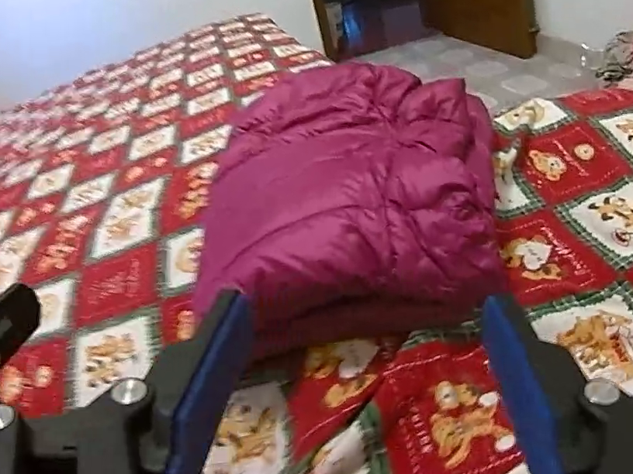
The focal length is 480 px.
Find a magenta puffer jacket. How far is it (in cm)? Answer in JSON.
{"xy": [352, 193], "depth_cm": 27.6}
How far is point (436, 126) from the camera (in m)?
0.356
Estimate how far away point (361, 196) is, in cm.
27.4
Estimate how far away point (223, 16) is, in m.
2.366
